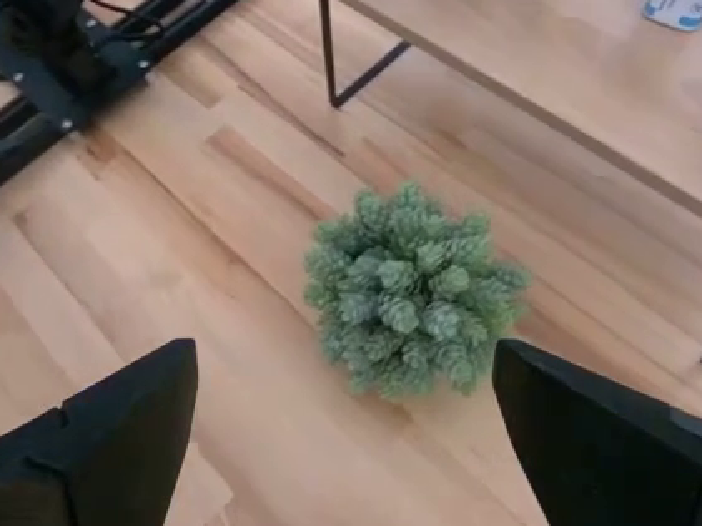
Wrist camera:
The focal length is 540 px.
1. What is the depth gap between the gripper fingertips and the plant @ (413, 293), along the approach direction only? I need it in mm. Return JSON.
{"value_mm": 218}
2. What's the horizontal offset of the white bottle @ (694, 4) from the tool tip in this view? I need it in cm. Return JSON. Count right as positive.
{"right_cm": 24.5}
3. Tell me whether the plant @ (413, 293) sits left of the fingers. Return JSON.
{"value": false}
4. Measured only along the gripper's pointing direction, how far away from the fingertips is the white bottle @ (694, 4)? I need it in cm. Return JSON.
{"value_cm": 28.9}
